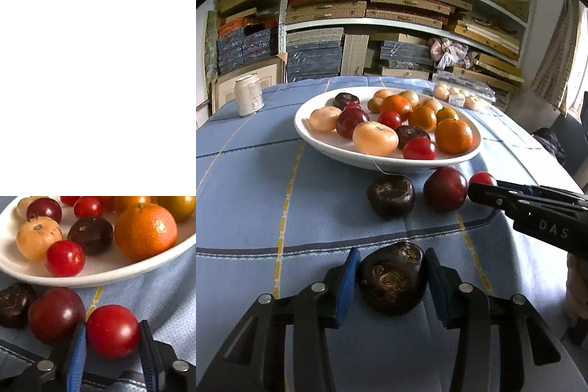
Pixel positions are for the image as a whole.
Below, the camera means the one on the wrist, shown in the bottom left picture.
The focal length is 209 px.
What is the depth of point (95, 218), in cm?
18.8
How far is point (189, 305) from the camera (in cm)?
14.3
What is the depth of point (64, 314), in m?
0.123
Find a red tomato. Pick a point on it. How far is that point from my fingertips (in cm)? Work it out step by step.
Where the fingertips would meet: at (113, 332), depth ≈ 12.9 cm
Red tomato: at (113, 331), depth ≈ 11.2 cm
Ahead = object depth - fingertip depth = 11.2 - 12.9 = -1.7 cm
Right of the fingertips ≈ 0.0 cm
Down from the fingertips ≈ -0.6 cm
Distance = √(ahead² + right² + down²) = √((-1.7)² + 0.0² + (-0.6)²) = 1.8 cm
